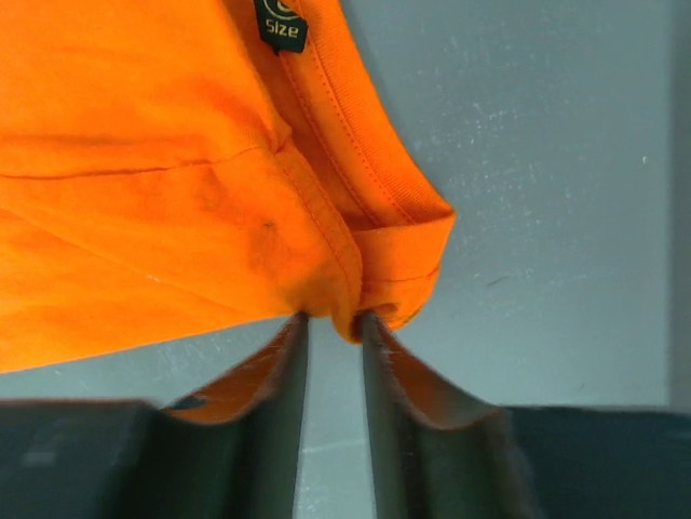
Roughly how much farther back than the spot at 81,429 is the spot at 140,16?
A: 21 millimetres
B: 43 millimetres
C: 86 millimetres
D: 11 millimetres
C
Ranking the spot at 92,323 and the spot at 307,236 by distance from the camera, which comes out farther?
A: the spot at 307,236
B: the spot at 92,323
B
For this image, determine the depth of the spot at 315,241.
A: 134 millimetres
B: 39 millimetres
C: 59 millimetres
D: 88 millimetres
A
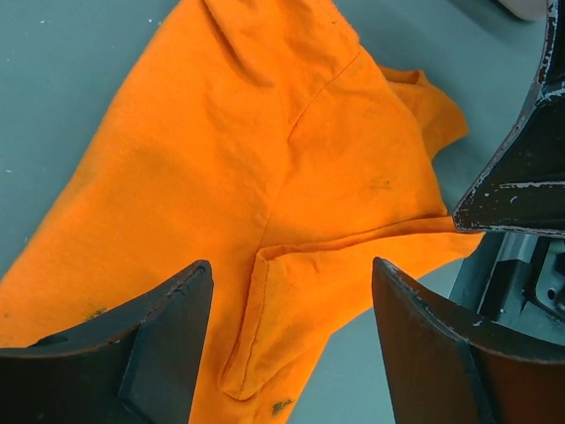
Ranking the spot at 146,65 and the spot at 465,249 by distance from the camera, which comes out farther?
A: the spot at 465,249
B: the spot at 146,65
A
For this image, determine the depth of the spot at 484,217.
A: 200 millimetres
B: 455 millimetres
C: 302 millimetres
A
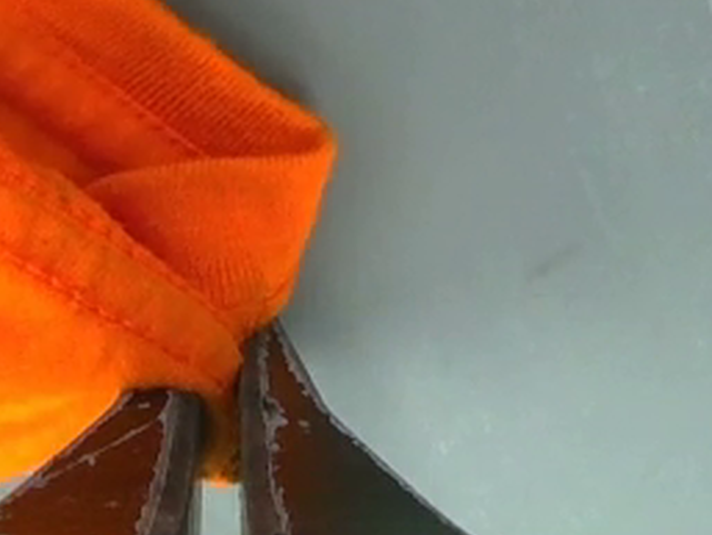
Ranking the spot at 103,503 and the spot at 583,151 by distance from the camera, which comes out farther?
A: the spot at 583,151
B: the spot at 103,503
A
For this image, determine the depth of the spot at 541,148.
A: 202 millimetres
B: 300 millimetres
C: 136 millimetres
C
